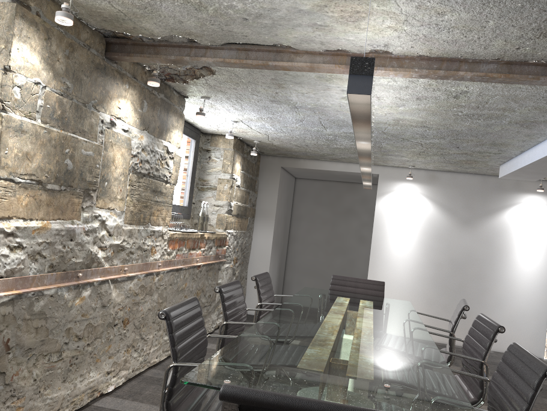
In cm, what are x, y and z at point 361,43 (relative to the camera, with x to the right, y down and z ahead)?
(43, -79, 262)

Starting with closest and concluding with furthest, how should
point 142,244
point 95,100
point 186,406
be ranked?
1. point 186,406
2. point 95,100
3. point 142,244

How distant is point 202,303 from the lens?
526cm

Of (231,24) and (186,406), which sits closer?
(186,406)

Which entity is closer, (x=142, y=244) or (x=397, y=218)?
(x=142, y=244)

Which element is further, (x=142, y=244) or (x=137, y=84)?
(x=142, y=244)

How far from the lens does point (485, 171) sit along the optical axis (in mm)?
6366

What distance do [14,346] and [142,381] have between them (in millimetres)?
1479

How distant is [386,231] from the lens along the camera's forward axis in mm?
6855

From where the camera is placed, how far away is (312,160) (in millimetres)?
7085

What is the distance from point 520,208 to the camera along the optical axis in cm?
658

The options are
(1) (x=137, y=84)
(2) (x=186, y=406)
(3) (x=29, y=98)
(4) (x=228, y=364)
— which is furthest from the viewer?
(1) (x=137, y=84)

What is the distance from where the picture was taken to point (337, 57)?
9.23 ft

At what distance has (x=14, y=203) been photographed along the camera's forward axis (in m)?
2.37

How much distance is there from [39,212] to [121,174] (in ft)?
2.70

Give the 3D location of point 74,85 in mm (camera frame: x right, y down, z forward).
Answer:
(-1023, -614, 2733)

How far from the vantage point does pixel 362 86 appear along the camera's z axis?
1.58 m

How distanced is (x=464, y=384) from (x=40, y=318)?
231cm

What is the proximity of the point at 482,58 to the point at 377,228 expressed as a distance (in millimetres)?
4368

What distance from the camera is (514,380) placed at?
205cm

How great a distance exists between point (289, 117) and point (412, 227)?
2938 mm

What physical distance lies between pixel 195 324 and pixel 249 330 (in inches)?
11.1

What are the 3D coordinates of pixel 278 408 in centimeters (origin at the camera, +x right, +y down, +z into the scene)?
(1, 45, 119)
